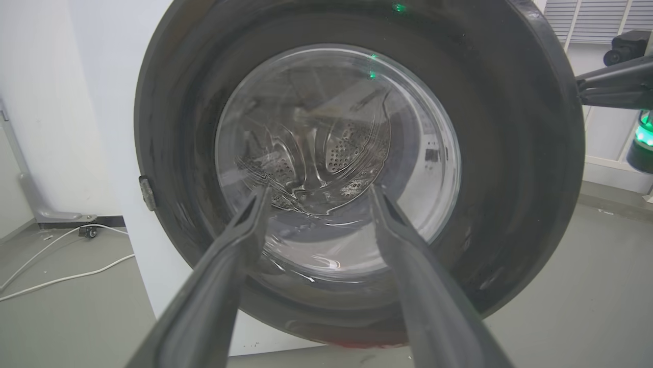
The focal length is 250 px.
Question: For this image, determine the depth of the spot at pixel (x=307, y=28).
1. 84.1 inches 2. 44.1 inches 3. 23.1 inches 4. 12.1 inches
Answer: 4.

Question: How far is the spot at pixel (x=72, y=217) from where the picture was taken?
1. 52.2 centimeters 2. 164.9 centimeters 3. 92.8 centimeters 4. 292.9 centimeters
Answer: 3.

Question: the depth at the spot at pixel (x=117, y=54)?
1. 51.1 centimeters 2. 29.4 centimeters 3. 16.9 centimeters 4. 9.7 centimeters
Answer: 2.

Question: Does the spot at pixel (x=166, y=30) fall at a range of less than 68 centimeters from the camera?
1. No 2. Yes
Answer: 2.

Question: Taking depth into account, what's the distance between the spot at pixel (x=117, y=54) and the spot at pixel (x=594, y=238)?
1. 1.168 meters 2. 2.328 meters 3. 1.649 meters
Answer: 3.

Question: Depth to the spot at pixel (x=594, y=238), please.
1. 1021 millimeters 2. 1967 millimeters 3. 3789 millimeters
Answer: 1.

